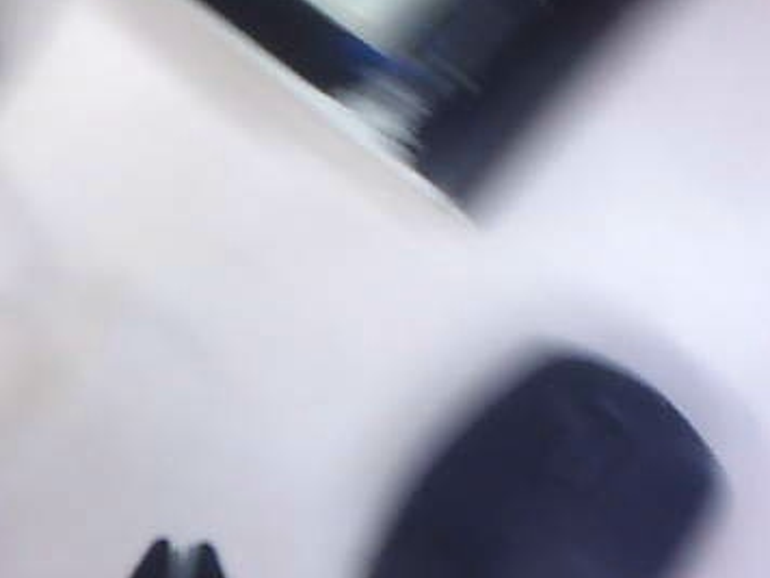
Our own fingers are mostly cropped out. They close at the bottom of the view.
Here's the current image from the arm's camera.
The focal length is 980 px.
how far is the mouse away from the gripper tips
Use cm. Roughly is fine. 16
